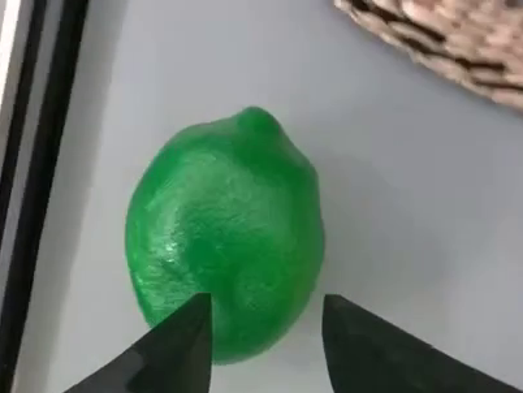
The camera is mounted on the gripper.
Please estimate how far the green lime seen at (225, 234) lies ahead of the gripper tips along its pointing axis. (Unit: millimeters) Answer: The along-axis distance from the fingertips to the green lime seen at (225, 234) works out to 17 millimeters.
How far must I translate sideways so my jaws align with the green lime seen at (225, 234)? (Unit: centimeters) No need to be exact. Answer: The left/right gap between the gripper fingers and the green lime seen at (225, 234) measures 1 centimeter to the left.
